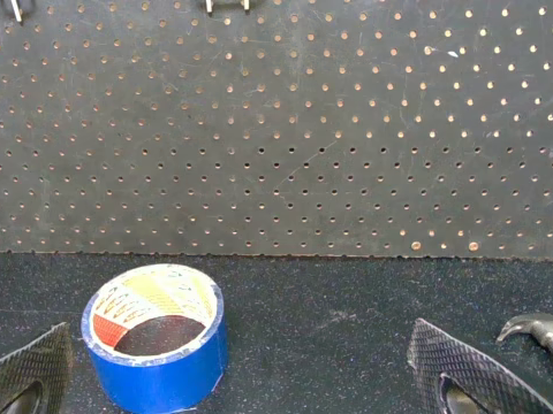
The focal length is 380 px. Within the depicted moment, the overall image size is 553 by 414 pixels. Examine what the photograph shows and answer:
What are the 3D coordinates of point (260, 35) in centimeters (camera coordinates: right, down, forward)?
(-1.3, -13.5, 29.6)

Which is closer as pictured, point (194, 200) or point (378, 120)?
point (378, 120)

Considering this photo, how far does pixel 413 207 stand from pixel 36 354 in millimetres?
325

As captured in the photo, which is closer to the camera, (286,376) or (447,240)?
(286,376)

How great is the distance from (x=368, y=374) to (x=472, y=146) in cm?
20.6

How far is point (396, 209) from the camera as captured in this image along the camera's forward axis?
1.148ft

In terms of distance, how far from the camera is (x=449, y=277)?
34.6 cm

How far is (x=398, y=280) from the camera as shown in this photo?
342 millimetres

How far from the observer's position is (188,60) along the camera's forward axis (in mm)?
302

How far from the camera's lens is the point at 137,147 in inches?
12.90

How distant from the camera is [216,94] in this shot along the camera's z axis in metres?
0.31

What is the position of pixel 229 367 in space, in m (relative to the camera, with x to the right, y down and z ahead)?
(-0.033, 0.112, 0.259)

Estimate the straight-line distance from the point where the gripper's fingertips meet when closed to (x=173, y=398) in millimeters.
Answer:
158

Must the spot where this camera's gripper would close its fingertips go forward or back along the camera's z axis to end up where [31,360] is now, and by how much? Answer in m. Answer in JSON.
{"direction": "back", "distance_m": 0.025}

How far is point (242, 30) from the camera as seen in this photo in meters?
0.29

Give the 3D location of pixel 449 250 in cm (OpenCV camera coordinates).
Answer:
(15.9, 4.0, 36.4)

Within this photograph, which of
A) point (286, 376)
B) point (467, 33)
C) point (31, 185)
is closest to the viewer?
point (286, 376)

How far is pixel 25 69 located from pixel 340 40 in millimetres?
262

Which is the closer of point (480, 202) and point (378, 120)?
point (378, 120)

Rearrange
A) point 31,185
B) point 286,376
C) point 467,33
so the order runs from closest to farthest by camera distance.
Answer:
1. point 286,376
2. point 467,33
3. point 31,185

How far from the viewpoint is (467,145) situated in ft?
1.08

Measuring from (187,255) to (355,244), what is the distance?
6.39 inches

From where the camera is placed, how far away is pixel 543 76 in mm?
313

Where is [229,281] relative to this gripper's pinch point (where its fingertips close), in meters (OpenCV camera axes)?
(-0.033, 0.035, 0.236)

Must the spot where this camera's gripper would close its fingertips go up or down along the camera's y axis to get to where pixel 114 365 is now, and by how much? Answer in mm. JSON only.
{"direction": "down", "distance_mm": 59}

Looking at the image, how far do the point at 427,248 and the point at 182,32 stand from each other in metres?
0.29

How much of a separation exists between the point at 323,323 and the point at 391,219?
0.12 m
